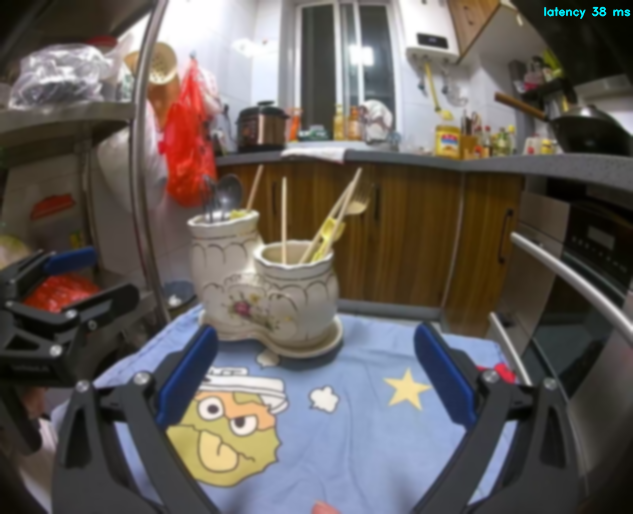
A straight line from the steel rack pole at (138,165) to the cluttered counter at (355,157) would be 0.792 m long.
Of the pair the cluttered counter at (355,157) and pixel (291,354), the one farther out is the cluttered counter at (355,157).
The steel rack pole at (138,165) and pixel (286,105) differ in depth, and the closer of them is the steel rack pole at (138,165).
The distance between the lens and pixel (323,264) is 0.228 m.
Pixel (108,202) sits 0.582 m from the camera.
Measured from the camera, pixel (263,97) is 1.325 m away.
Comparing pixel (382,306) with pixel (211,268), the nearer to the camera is pixel (211,268).
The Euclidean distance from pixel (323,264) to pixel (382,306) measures 1.018 m.
